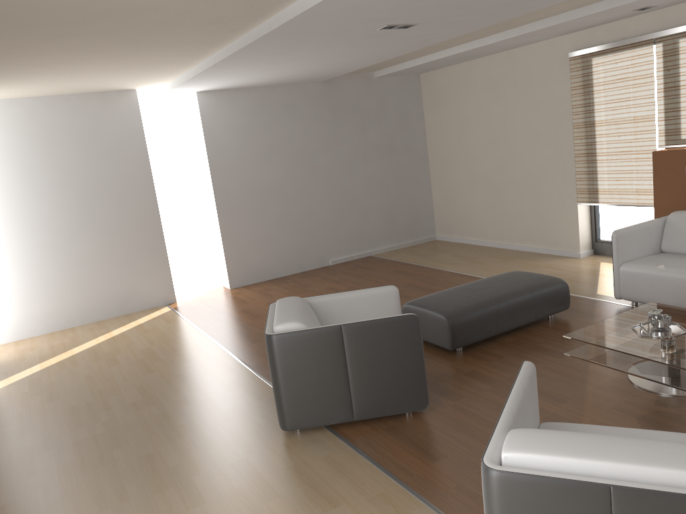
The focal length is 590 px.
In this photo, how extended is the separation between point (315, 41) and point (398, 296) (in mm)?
2216

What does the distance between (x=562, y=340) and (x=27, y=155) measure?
225 inches

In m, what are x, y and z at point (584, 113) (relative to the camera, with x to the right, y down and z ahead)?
(2.64, -1.57, 6.49)

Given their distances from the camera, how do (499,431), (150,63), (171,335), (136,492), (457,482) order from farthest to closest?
(171,335) > (150,63) > (136,492) > (457,482) > (499,431)

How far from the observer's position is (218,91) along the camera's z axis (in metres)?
7.39

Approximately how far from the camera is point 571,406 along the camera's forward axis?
11.5ft

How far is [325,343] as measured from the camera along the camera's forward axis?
345cm

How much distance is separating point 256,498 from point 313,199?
5.57 meters

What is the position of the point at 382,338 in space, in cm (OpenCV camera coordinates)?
(23, 48, 347)

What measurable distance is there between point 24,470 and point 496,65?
6605mm

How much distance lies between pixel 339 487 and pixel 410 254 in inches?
222

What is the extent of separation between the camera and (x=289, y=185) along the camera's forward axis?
7988 millimetres

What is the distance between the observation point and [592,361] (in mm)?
3635

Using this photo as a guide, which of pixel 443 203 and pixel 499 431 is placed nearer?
pixel 499 431

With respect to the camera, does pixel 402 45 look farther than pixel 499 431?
Yes

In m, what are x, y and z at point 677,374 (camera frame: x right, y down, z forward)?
(1.78, 0.62, 3.16)

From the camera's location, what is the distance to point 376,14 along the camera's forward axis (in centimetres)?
408

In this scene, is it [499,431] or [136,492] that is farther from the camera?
[136,492]

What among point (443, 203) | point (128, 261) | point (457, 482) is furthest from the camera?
point (443, 203)

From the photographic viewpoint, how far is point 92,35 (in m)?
3.94

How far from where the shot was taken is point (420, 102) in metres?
8.88

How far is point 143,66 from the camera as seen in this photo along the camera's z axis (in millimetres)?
5430

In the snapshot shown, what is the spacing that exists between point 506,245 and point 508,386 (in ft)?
14.3
